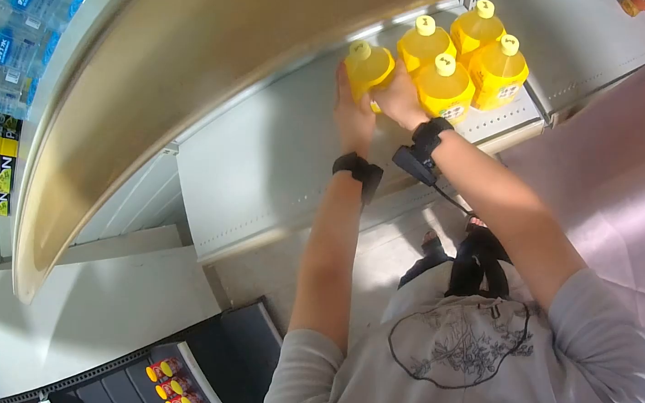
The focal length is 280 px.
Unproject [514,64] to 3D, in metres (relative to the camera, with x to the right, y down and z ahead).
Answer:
(0.287, -0.213, 0.317)

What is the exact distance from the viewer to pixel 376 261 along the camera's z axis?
1285 mm

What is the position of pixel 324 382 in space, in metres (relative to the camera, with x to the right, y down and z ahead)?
(-0.004, 0.167, 0.221)

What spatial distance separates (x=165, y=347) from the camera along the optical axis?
0.91 m

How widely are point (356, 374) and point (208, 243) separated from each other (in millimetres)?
579

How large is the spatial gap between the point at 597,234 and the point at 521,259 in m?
0.53

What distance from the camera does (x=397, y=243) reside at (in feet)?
4.23

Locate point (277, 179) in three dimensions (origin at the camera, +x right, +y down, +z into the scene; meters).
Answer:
(-0.102, -0.048, 0.621)

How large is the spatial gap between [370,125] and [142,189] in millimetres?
941

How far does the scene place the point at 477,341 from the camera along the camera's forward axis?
0.20 m

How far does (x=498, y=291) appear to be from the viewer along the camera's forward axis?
0.34 m

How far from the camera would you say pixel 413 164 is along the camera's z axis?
1.211 ft

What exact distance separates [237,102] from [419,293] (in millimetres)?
594

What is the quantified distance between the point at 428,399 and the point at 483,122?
499mm

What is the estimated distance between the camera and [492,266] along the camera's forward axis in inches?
15.61

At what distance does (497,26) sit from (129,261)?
5.192ft

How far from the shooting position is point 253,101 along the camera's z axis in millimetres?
643

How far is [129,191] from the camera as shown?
0.89 m
